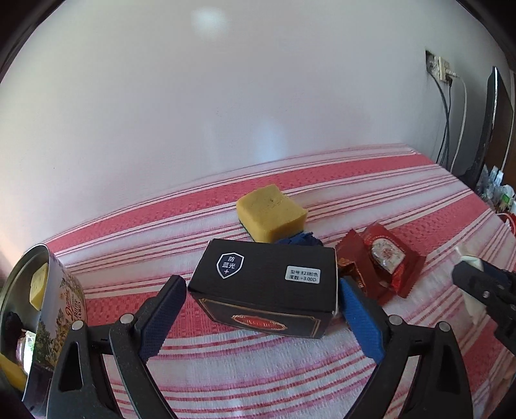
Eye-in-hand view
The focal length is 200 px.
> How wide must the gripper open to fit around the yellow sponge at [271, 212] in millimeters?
58 mm.
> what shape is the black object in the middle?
It's a rectangular box.
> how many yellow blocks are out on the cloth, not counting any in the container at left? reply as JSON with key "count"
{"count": 1}
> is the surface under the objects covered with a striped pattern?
yes, it's striped
